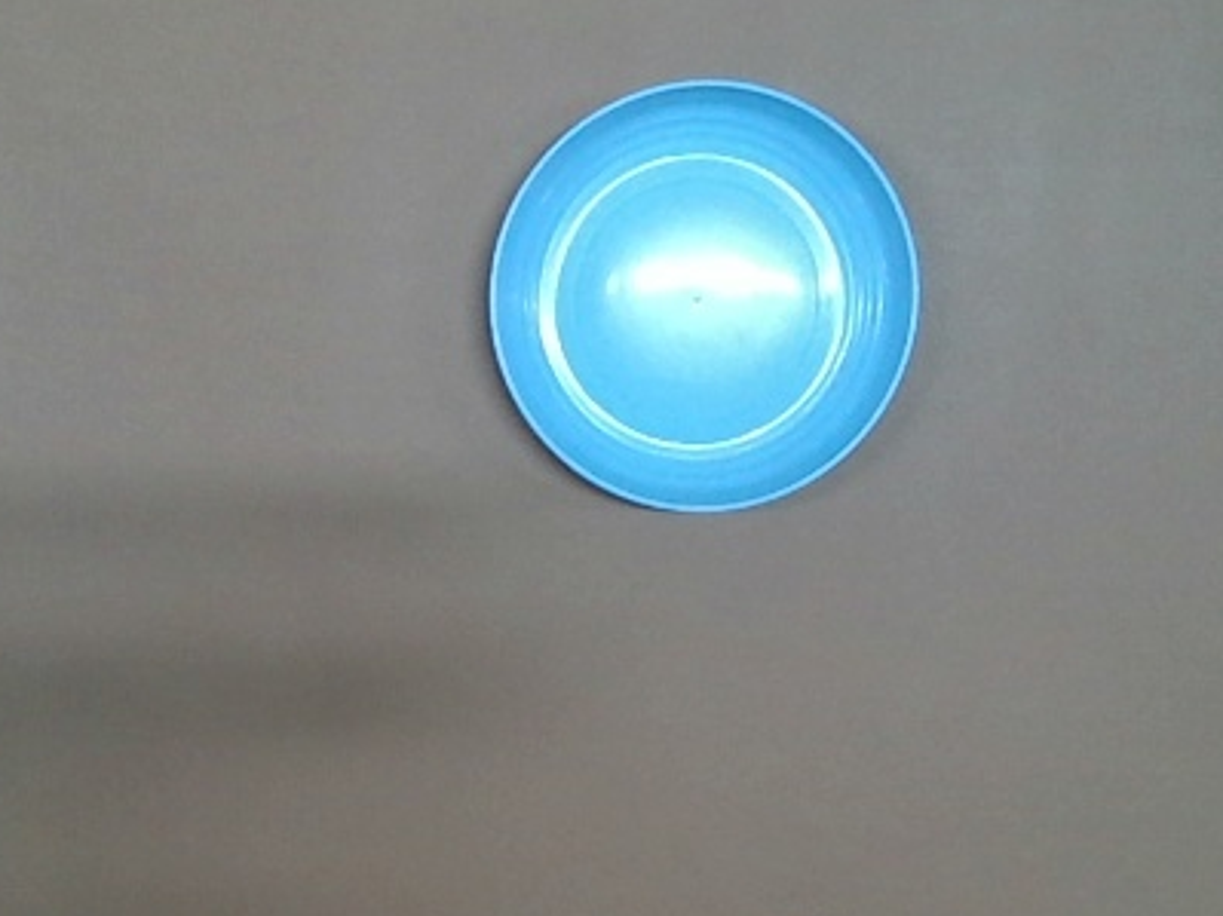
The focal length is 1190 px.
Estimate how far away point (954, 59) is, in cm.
55.1
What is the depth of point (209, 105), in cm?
56.5
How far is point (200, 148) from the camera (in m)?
0.57
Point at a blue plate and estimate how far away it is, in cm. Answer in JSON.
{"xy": [709, 252], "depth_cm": 56.1}
